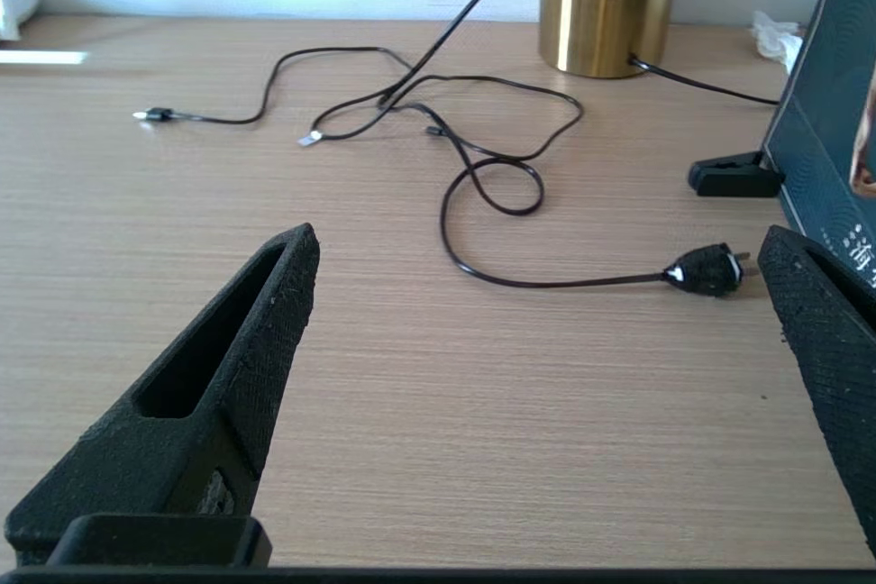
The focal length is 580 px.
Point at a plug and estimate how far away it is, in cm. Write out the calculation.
Pixel: (706, 271)
Opposite edges: (669, 284), (741, 263)
Span in the image = sqrt((741 - 669)**2 + (284 - 263)**2) = 75 px
True span ~ 4.6 cm
Distance = focal length * true span / span in the image = 580 * 4.6 / 75 = 35.6 cm
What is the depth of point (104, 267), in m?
0.381
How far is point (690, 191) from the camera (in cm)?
42.3
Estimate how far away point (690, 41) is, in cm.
57.3
